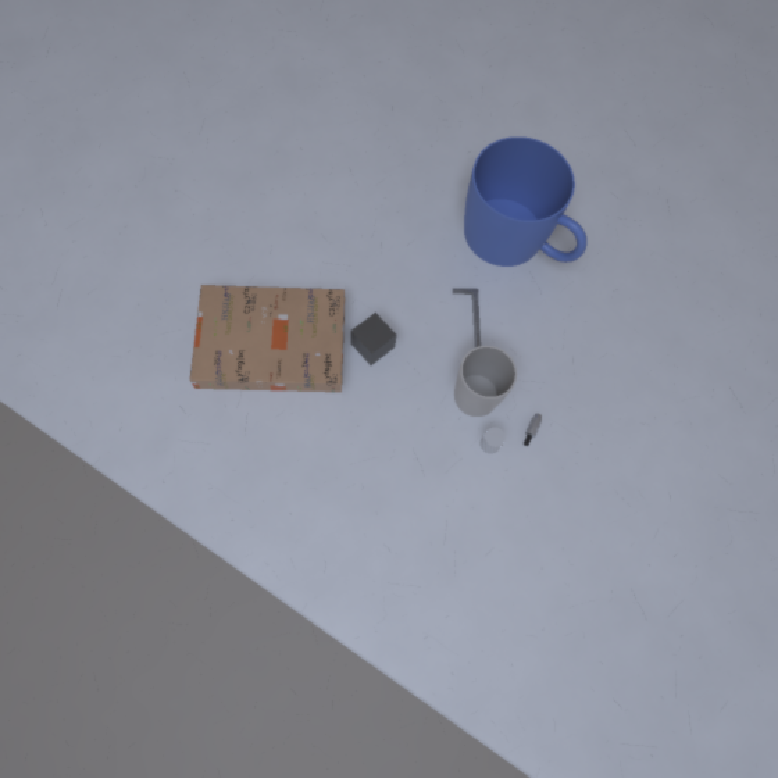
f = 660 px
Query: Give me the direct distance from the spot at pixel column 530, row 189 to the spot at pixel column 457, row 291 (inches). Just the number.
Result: 5
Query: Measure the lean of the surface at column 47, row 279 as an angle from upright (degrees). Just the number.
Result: 90
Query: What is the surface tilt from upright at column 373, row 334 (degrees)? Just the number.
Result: 90
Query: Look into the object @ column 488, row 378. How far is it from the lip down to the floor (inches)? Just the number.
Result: 2
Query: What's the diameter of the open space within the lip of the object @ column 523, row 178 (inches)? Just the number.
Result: 4
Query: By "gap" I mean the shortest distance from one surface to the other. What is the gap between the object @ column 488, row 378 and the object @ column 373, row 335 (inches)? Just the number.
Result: 3
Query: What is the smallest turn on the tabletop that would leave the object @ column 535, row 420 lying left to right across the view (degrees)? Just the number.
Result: 63
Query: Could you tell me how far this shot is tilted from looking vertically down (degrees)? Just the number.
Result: 20
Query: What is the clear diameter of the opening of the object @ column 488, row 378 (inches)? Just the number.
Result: 2
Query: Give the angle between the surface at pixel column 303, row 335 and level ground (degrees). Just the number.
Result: 0
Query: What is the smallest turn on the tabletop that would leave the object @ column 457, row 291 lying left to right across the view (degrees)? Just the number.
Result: 90
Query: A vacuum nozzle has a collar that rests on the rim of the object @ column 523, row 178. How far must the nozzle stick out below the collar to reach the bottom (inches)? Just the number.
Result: 3
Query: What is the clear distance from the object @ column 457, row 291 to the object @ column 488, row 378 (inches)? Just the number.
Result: 1
